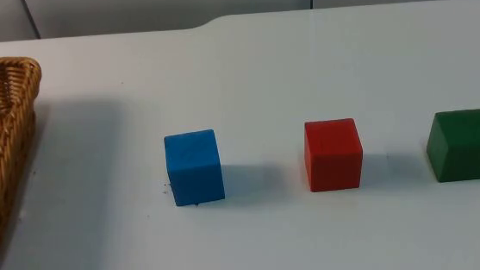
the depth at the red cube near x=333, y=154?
~0.491 m
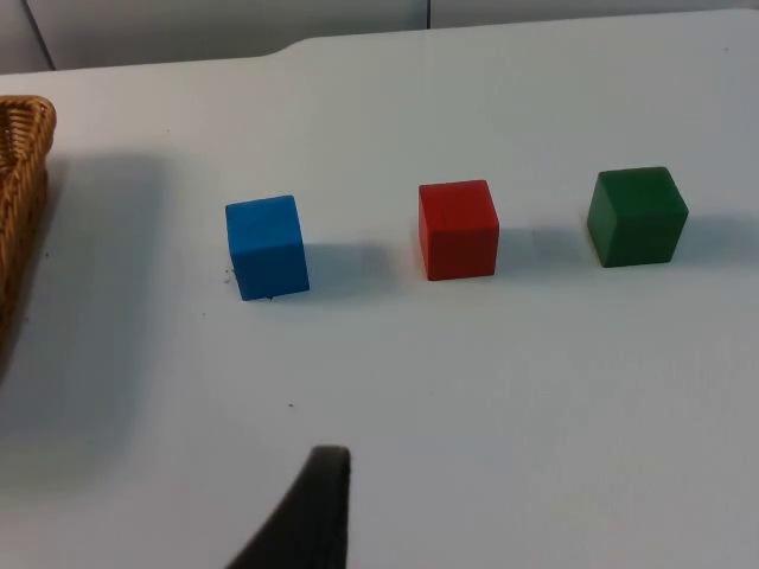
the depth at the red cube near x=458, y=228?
~0.491 m
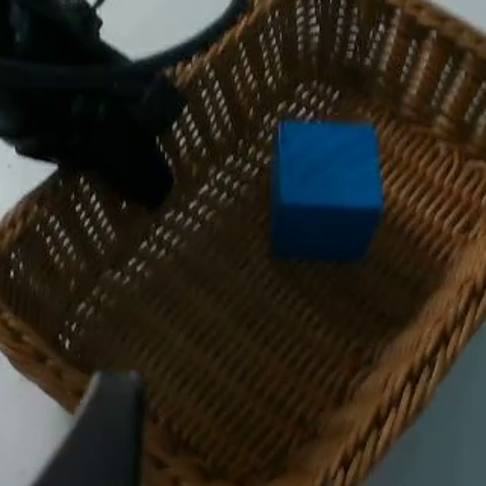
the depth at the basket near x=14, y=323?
~0.428 m
